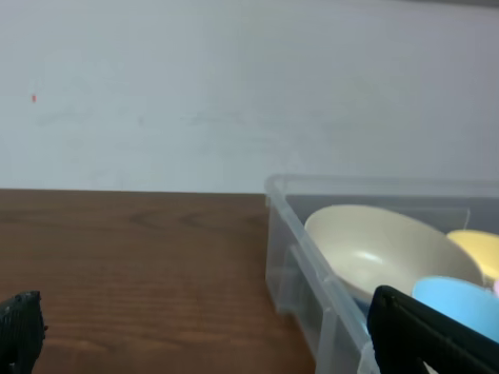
[INFO] the blue bowl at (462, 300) left-right relation to gripper: right
[INFO] depth of the blue bowl (m): 0.25
